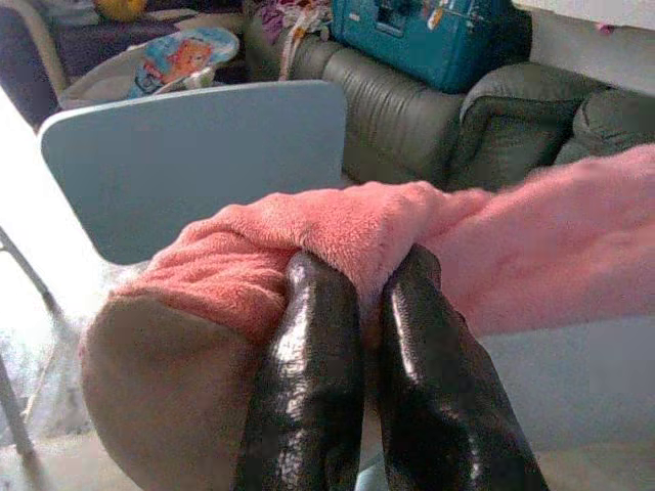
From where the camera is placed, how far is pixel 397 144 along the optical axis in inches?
42.75

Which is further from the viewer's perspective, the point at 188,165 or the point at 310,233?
the point at 188,165

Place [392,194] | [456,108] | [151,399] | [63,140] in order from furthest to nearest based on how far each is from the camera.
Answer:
[456,108]
[63,140]
[392,194]
[151,399]

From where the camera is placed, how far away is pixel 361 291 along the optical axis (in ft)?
0.251

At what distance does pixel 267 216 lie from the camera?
111mm

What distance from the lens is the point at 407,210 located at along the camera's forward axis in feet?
0.312

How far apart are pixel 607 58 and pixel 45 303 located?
1.313 m

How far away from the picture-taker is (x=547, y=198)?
123 mm

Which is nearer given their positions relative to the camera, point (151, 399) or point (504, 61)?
point (151, 399)

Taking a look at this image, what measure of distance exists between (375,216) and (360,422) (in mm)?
43

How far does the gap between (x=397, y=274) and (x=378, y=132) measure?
1106 mm

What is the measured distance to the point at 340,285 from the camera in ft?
0.245

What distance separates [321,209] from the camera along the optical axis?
10.2 centimetres

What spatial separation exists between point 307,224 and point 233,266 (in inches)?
0.80

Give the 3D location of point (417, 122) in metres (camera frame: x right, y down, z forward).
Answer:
(0.207, -0.295, 1.019)

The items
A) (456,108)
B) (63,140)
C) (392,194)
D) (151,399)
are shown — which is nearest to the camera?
(151,399)

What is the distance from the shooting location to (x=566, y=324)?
0.104m

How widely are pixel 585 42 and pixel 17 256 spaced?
1.245 metres

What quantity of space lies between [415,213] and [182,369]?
0.060 m

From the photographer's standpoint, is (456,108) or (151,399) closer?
(151,399)

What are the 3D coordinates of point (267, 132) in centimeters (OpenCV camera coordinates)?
(-8.1, -13.8, 52.1)

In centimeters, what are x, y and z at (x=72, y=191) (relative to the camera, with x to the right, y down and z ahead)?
(-27.4, -5.4, 43.7)

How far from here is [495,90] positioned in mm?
866
